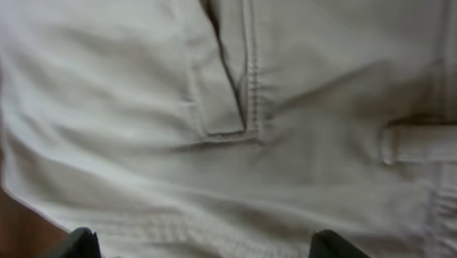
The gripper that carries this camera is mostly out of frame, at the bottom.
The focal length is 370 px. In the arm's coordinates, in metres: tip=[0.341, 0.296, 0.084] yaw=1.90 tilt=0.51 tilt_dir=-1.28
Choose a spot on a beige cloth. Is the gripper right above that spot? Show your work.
Beige cloth: pixel (286, 69)
Going straight down, the gripper lands at: (302, 119)
Gap right in the image ≈ -0.009 m
Gap up in the image ≈ 0.022 m
Image right, in the arm's axes = (cos(yaw), sin(yaw)) = (cos(1.90), sin(1.90)) = (-0.323, 0.946)
Image up, in the arm's axes = (-sin(yaw), cos(yaw)) = (-0.946, -0.323)
Move = gap right × image right + gap up × image up = -0.009 × (-0.323, 0.946) + 0.022 × (-0.946, -0.323) = (-0.018, -0.016) m
Target = tip + move = (0.341, 0.296) + (-0.018, -0.016) = (0.323, 0.280) m
Length of the move = √((-0.018)² + (-0.016)²) = 0.024 m
Lined up (within 0.02 m)? 0.024 ≥ 0.02, so no
